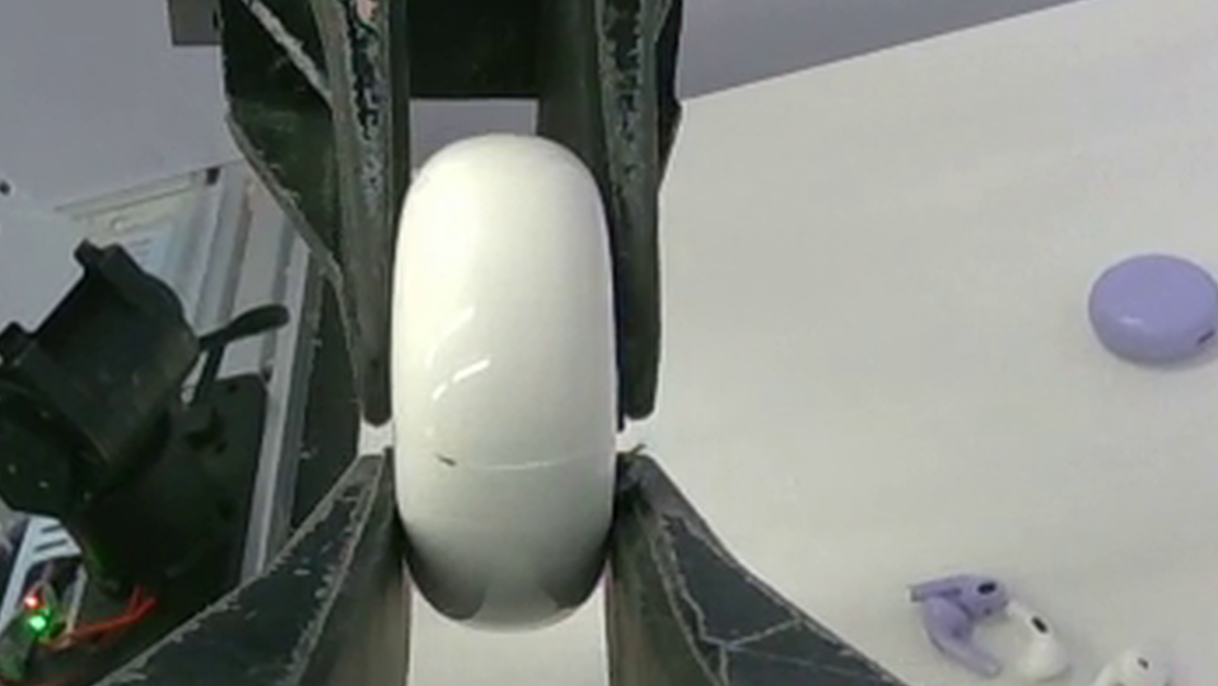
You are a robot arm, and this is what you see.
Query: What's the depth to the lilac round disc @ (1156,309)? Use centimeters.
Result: Around 52.9 cm
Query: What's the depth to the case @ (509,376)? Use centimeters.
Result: Around 11.4 cm
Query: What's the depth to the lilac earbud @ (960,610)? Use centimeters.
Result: Around 46.9 cm
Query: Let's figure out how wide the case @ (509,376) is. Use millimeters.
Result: Around 20 mm
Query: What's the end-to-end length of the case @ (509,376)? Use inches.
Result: Around 1.8 in
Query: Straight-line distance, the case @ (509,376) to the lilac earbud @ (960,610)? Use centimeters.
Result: Around 39.6 cm
